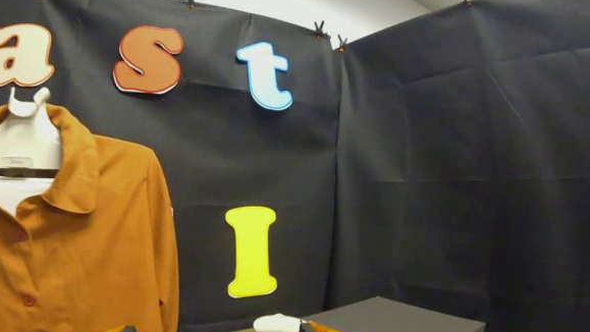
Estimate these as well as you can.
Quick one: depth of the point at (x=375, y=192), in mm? 1213mm.
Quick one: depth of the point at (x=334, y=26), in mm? 1528mm.
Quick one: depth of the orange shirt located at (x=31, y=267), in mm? 286mm.
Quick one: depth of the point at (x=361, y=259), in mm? 1189mm.
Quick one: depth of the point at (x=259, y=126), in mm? 1078mm.
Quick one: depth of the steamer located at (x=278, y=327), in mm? 494mm.
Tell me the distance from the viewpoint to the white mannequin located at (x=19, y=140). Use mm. 323mm.
